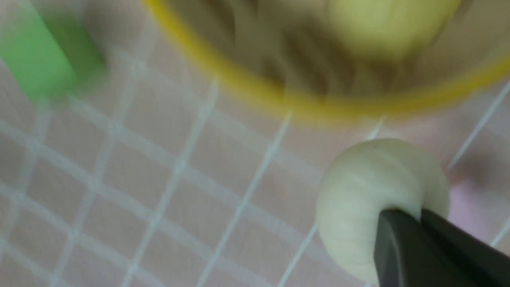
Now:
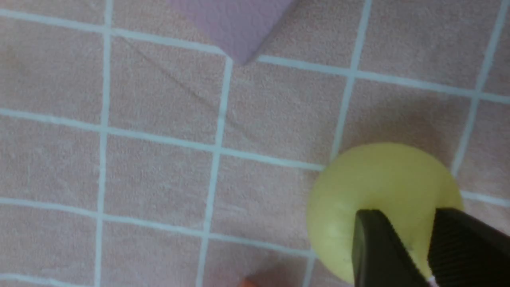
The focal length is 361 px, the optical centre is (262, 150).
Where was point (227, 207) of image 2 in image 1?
out of view
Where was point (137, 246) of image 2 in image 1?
out of view
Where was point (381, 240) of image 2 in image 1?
on the gripper
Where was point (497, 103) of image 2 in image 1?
out of view
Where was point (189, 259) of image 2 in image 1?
out of view
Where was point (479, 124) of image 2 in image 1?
out of view
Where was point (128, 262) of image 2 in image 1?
out of view
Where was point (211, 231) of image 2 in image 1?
out of view
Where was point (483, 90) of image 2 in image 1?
out of view
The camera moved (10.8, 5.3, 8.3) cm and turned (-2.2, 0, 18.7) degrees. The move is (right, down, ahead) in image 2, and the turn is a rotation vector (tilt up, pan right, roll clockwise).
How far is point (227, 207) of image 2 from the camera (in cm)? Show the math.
In image 1: out of view, so can't triangulate
Depth ≈ 16.5 cm
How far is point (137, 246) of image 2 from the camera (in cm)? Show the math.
In image 1: out of view, so can't triangulate
Depth ≈ 17.3 cm
